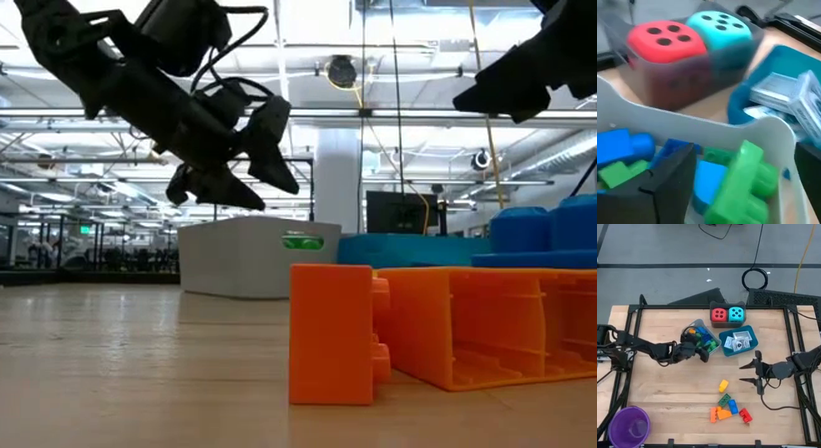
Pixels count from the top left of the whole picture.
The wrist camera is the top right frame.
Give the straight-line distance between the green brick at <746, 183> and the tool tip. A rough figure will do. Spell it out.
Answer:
five centimetres
